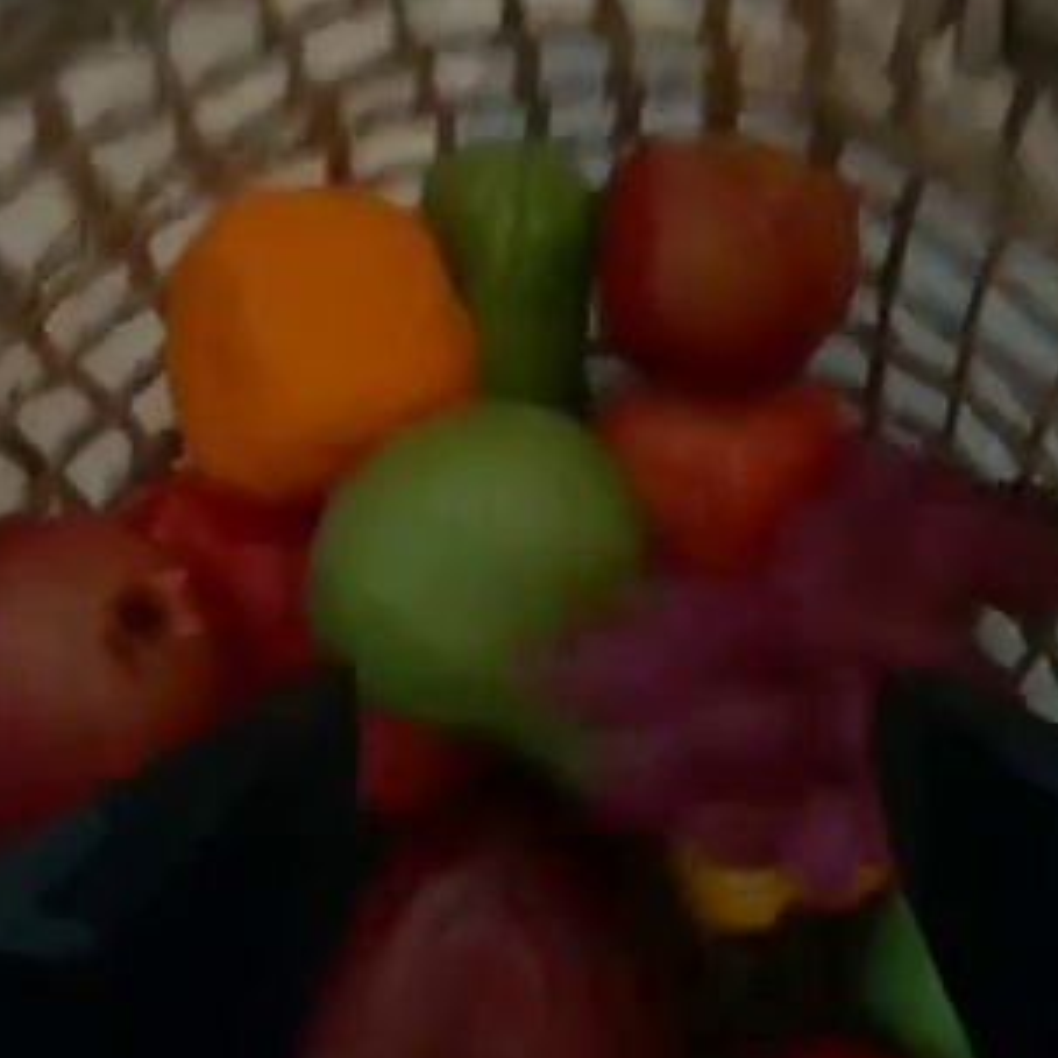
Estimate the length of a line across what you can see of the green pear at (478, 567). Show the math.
Physical span: about 5.0 cm
Opposite edges: (354, 473), (565, 633)
Apparent span = sqrt((565 - 354)^2 + (633 - 473)^2) = 265 px
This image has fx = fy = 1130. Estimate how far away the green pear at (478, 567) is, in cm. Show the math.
Depth = focal length * physical span / apparent span = 1130 * 5.0 / 265 = 21.3 cm
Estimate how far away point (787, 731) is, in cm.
19.5
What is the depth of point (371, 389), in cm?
23.3
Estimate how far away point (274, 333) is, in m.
0.23
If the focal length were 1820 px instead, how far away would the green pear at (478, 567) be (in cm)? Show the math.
Depth = focal length * physical span / apparent span = 1820 * 5.0 / 265 = 34.3 cm
